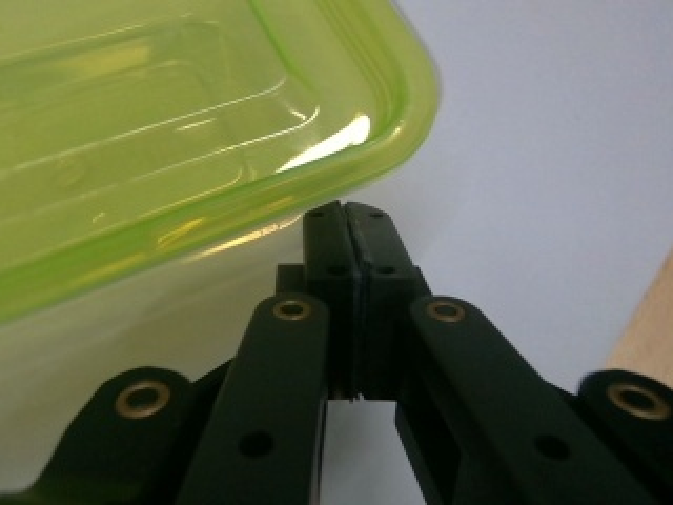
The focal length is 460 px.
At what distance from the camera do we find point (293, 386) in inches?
2.31

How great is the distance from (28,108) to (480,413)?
13.3 cm

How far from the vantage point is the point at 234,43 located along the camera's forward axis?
147 mm

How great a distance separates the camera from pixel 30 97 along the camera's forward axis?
0.395ft

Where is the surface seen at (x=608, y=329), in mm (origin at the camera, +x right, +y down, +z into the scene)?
(81, 23, 140)

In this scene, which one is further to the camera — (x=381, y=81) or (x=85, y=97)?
(x=381, y=81)

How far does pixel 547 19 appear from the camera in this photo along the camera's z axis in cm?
18.4

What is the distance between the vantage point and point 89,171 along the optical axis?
11.7 centimetres

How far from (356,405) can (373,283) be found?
47 millimetres

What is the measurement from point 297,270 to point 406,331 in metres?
0.03

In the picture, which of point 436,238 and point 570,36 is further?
point 570,36

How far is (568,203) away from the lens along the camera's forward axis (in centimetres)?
15.2

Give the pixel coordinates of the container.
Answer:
(108, 146)

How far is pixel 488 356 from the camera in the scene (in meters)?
0.07

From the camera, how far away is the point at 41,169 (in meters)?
0.11

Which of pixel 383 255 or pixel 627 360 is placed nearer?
pixel 383 255

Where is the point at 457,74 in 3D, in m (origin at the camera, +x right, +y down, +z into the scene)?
(0.043, -0.063, 0.165)

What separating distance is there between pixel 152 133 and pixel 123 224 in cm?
3.0
